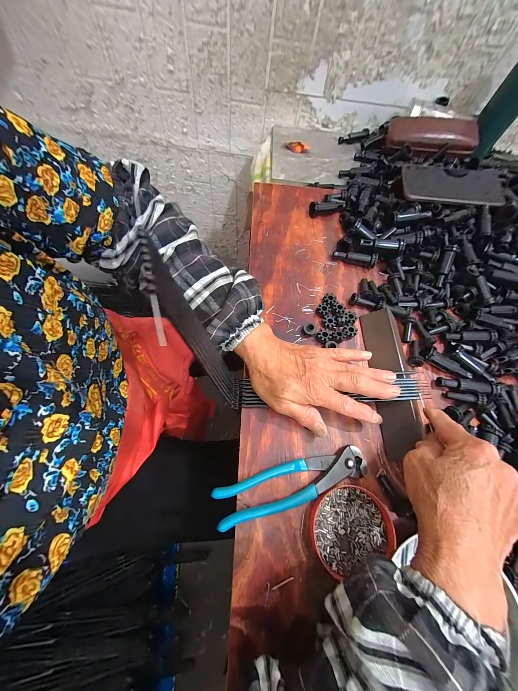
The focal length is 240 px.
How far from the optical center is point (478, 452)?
0.622 feet

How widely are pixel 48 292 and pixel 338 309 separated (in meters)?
0.316

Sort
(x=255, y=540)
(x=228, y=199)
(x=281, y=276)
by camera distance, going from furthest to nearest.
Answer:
1. (x=228, y=199)
2. (x=281, y=276)
3. (x=255, y=540)

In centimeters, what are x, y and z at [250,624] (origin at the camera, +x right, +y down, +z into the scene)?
(-0.8, 24.9, 21.5)

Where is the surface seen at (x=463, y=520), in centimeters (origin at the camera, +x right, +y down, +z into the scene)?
(14.3, 12.2, 16.9)

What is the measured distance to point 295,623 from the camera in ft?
0.712

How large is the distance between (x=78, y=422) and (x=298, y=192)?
0.498 metres

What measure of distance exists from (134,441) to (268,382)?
0.881 ft

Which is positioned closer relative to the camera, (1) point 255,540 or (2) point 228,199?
(1) point 255,540

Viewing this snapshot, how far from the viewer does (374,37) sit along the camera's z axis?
1.471ft

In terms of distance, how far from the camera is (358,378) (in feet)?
0.859

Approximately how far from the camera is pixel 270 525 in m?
0.244

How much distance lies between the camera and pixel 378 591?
5.83 inches

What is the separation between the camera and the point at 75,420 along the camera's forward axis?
18.5cm

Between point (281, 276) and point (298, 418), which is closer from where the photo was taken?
point (298, 418)

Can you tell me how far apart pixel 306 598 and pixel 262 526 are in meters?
0.069

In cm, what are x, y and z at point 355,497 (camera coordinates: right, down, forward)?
(10.1, 16.1, 25.4)

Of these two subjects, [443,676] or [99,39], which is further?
[99,39]

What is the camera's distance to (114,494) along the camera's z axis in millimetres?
356

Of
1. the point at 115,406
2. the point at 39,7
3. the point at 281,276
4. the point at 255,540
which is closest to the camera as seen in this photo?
the point at 255,540

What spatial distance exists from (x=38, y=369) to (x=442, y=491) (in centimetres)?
30.0

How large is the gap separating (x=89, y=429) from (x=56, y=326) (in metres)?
0.086

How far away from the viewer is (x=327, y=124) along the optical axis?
1.858 feet
